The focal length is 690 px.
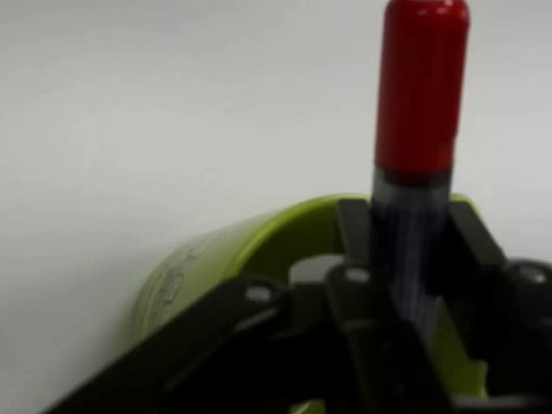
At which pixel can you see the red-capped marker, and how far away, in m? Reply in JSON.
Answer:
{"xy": [422, 81], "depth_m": 0.139}

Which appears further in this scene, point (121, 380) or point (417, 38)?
point (417, 38)

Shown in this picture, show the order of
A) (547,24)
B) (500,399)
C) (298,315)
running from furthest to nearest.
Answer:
1. (547,24)
2. (298,315)
3. (500,399)

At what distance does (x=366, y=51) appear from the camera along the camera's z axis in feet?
0.998

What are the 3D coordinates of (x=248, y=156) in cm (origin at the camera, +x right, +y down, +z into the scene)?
(-1.1, -2.0, 27.7)

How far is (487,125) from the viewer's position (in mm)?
325

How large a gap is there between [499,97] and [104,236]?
0.645 ft

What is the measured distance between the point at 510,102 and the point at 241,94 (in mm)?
138

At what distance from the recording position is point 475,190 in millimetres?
318

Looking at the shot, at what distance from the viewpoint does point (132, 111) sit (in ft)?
0.857

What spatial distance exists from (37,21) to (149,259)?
0.097 metres

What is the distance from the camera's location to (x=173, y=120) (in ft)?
0.876

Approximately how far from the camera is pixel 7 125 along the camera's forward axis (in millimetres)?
244

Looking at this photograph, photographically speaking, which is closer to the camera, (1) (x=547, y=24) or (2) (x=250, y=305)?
(2) (x=250, y=305)

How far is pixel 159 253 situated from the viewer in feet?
0.848

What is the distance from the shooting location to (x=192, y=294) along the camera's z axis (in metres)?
0.193

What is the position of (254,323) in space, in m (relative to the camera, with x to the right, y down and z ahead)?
(-0.003, 0.019, 0.114)

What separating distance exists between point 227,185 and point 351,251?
0.136 metres
